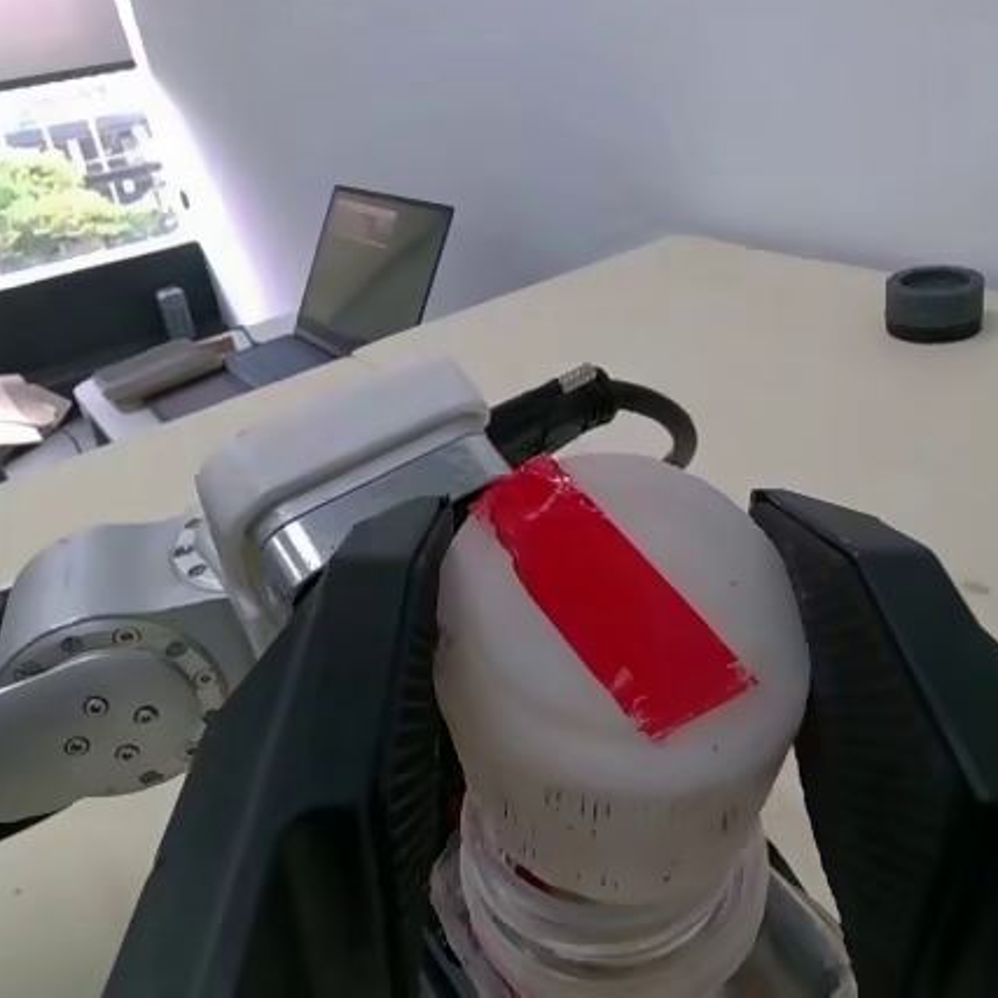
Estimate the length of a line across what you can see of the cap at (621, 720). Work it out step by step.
Physical size ≈ 4.2 cm
Edge pixels: (621, 454), (621, 903)
Apparent size = 903 - 454 = 449 px
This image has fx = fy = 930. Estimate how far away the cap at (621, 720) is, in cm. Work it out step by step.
Distance from the camera = focal length · physical size / apparent size = 930 · 4.2 / 449 = 8.7 cm
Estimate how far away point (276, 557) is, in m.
0.139
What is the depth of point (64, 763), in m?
0.231
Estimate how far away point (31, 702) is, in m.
0.220
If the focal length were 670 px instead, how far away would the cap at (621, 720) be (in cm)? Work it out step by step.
Distance from the camera = focal length · physical size / apparent size = 670 · 4.2 / 449 = 6.3 cm
